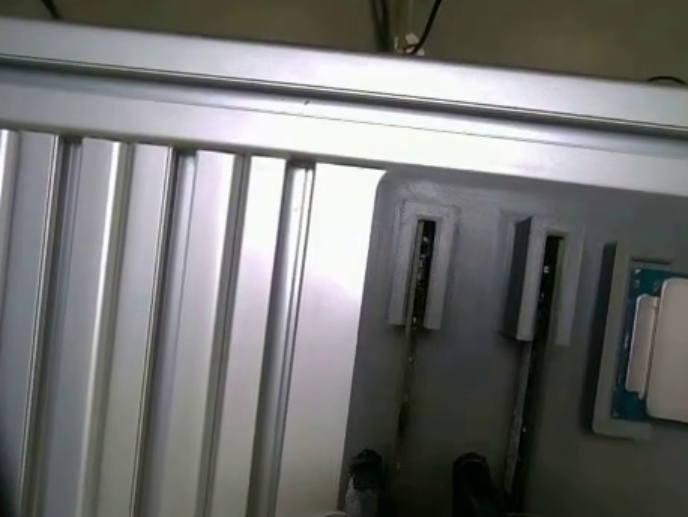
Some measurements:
Tell me the distance from the camera to pixel (667, 239). Report lengths in cm. Round it. Don't use digits.
=> eighteen centimetres
Guess how far pixel (271, 169) is from the lens. Report lengths in cm. Round it. Don't use digits.
=> twenty centimetres
Length of the straight line joining the ram at (400, 414) and the gray holder at (526, 281), in cm? Round it. Don't use digits.
=> six centimetres
Work out how far the ram at (400, 414) is from the camera's viewpoint. Report lengths in cm. Round it. Don't use digits.
=> eighteen centimetres
I want to know how far pixel (211, 148) is from the camera. Report lengths in cm. Round it. Don't use digits.
=> twenty centimetres
Please determine whether the gray holder at (526, 281) is closer to the camera than pixel (299, 344). Yes or no?
=> yes
Pixel (74, 71) or pixel (562, 280), farther from camera?
=> pixel (74, 71)
